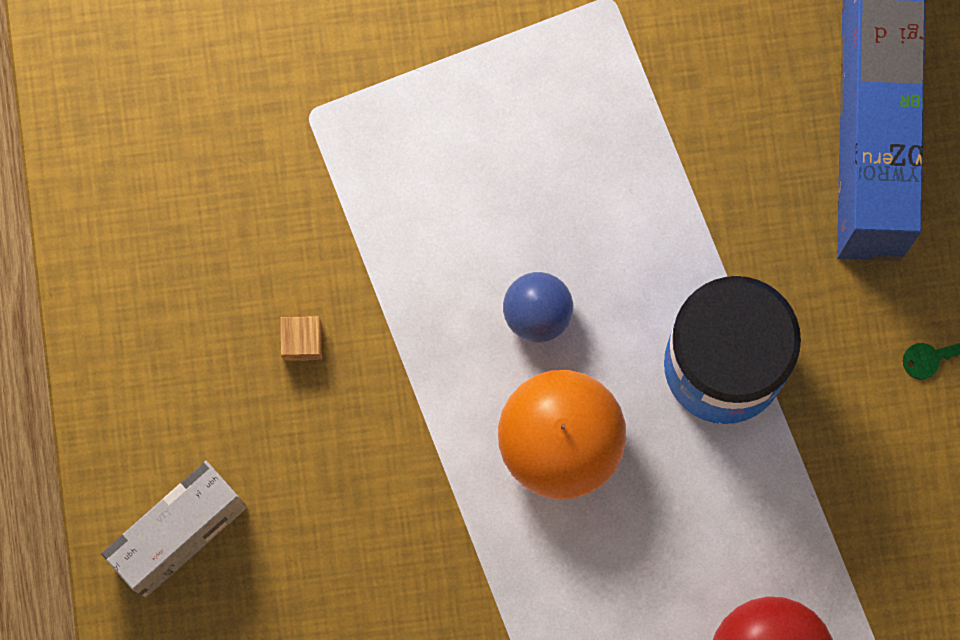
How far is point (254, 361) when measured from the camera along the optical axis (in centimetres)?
191.1

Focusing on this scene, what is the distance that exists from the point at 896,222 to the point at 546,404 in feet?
0.755

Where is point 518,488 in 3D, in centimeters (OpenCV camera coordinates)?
(2.3, 10.2, 189.7)

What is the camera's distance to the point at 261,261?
6.300 ft

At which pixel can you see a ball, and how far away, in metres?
(538, 307), 1.871 metres

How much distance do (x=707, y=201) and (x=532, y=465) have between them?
211 mm

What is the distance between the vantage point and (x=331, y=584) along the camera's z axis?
1.889m

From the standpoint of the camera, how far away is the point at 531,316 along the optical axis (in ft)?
6.141

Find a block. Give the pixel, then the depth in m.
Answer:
(301, 338), 1.889 m

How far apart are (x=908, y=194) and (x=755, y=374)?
0.464 feet

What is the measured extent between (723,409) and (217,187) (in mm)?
347

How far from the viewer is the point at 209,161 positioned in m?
1.930

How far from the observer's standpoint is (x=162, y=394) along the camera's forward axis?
190.8 centimetres

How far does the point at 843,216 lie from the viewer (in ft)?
6.186

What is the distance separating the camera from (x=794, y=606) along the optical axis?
1833mm

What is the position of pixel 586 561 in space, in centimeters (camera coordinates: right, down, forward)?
(6.4, 14.6, 189.0)
